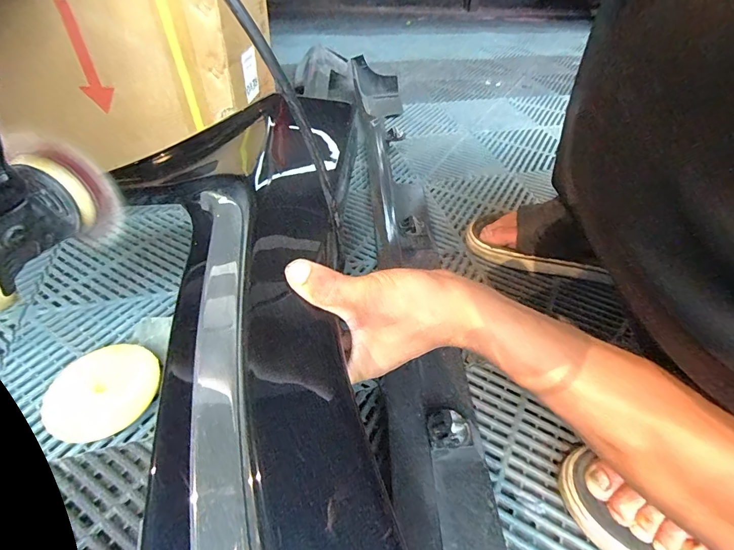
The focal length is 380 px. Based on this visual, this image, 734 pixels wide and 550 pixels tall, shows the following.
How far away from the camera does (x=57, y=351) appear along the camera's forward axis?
43.4 cm

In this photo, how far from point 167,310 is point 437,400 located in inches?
13.70

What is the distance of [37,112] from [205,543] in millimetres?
682

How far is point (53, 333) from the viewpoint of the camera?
1.477 ft

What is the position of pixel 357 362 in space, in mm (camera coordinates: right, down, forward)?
(-7, 61, 266)

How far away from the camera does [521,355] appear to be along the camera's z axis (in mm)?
233

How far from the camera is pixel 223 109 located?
61.0 cm

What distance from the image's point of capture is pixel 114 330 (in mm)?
460

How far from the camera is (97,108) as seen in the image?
61.2cm

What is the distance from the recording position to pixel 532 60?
1.340 m

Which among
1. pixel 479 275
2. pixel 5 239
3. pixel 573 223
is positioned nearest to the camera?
pixel 5 239

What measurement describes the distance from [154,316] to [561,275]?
552 millimetres

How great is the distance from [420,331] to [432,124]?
0.802 metres

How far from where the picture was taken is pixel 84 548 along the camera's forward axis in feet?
1.014

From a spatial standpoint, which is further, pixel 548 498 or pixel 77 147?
pixel 77 147

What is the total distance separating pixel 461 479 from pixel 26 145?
50.6 centimetres

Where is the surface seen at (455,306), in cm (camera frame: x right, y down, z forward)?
(5.6, 2.0, 24.1)

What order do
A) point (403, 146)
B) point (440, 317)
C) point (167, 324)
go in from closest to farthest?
point (440, 317)
point (167, 324)
point (403, 146)

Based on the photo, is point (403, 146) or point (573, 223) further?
point (403, 146)

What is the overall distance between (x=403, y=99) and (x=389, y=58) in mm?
410

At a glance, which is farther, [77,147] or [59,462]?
[77,147]

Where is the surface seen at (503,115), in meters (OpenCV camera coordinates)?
(0.354, -0.416, 0.987)

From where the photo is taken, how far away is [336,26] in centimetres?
154.2
